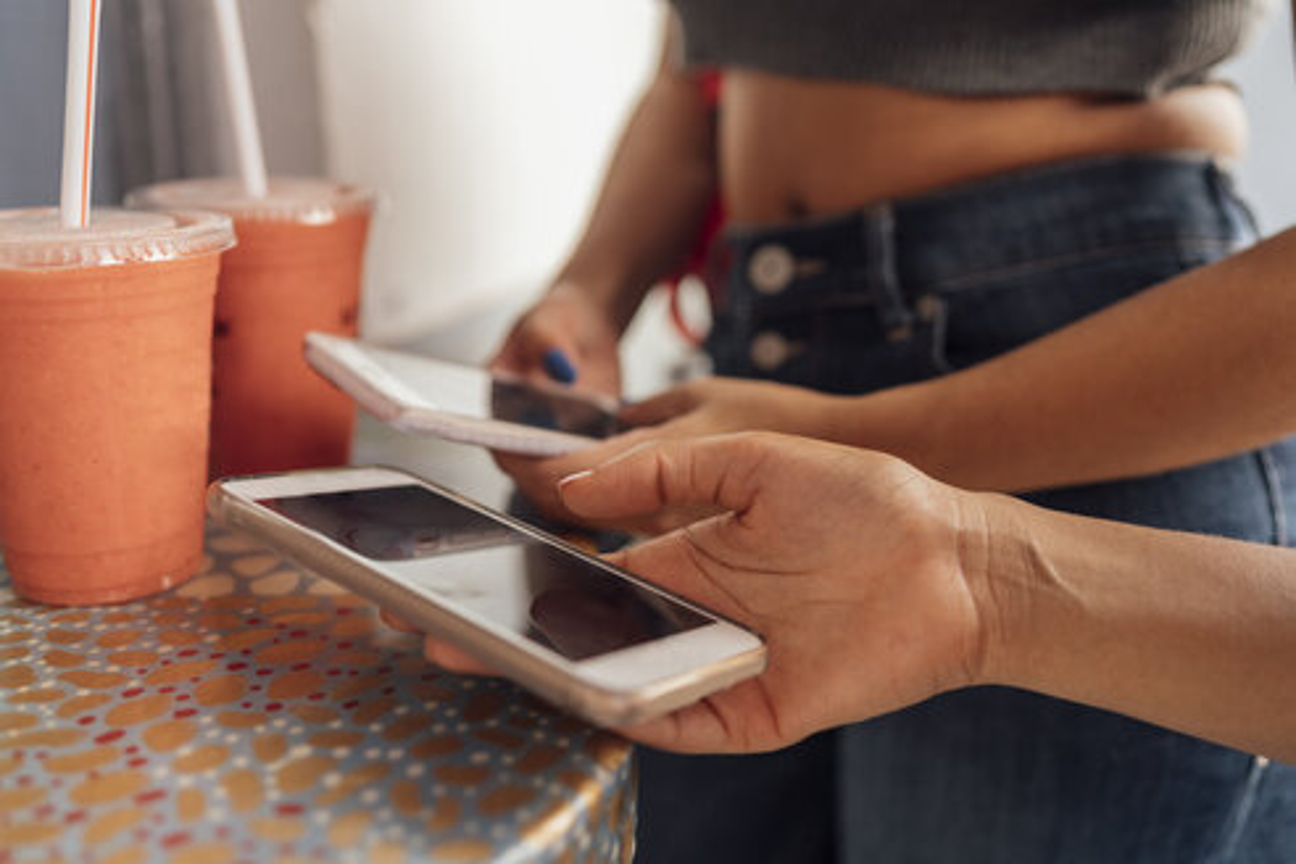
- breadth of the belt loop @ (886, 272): 1.0cm
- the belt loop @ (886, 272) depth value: 64.7cm
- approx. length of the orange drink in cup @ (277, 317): 9.8cm
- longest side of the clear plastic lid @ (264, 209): 8.2cm
